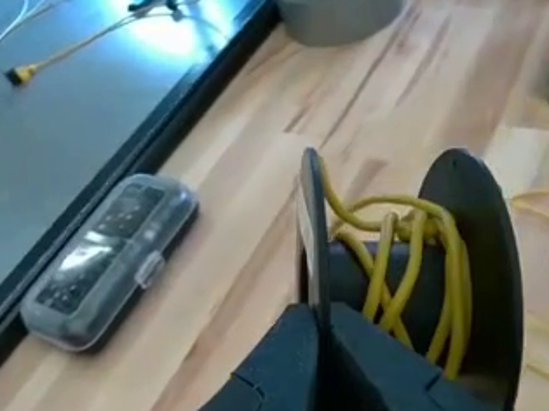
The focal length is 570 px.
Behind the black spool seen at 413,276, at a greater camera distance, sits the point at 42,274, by 0.3 m.
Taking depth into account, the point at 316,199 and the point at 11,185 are 2.3 m apart.
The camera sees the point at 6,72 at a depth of 2.9 m.
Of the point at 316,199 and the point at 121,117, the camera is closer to the point at 316,199.
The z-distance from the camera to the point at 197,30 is 2.7 m.
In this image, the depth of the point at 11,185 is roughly 2.2 m.
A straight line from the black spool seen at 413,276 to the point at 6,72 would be 3.2 m long.
